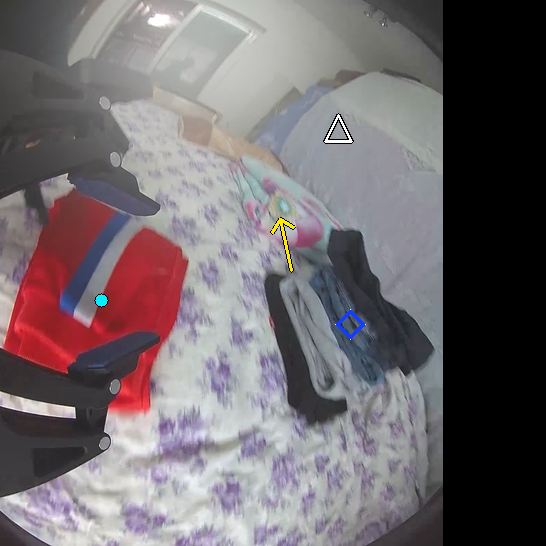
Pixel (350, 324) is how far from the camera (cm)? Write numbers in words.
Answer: twenty-seven centimetres
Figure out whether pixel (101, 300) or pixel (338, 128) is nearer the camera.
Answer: pixel (101, 300)
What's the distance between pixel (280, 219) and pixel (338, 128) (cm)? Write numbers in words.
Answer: seventy-eight centimetres
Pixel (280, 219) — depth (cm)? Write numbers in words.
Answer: forty-seven centimetres
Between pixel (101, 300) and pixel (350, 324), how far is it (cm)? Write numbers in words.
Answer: thirty-three centimetres
